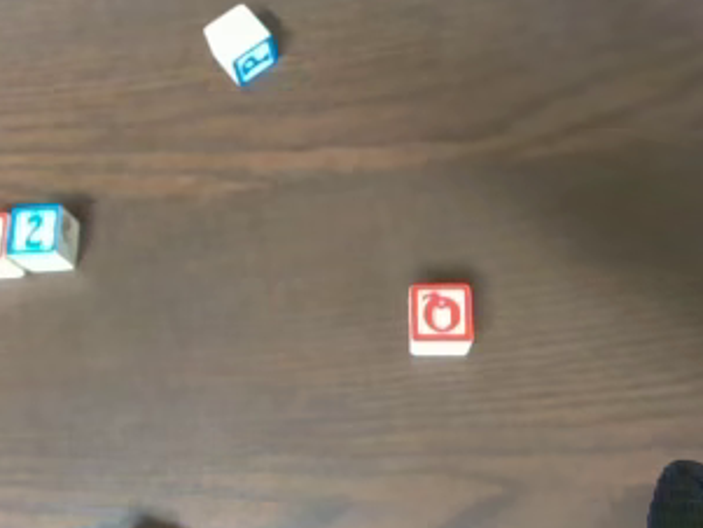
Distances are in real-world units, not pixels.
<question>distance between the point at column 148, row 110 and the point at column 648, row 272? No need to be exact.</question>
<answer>Roughly 0.30 metres.</answer>
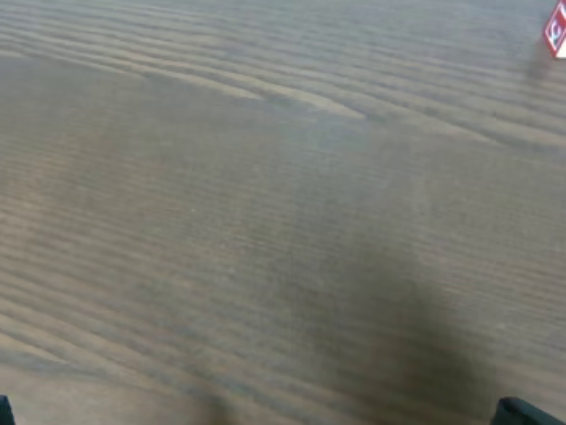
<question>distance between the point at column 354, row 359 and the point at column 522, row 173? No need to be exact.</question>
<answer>Roughly 0.14 metres.</answer>
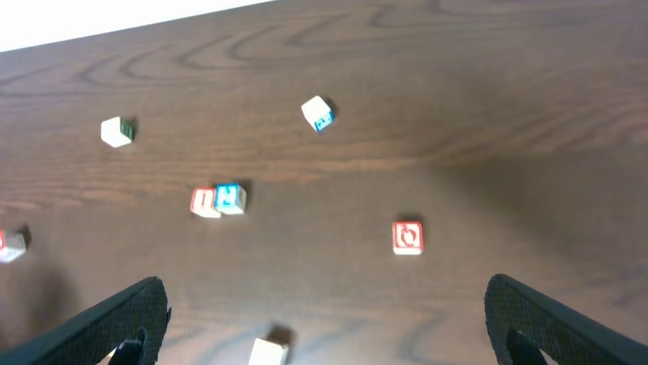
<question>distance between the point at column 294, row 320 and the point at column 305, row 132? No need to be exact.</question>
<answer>Roughly 0.25 metres.</answer>
